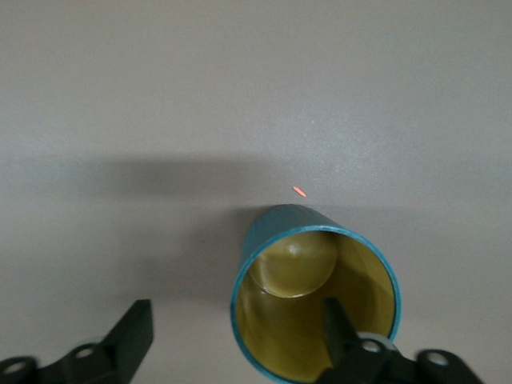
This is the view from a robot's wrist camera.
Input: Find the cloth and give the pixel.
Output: No cloth in view, so I can't say.
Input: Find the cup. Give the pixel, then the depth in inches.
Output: (298,319), 8.3 in
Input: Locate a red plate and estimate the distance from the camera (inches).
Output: I don't see the red plate anywhere in the frame.
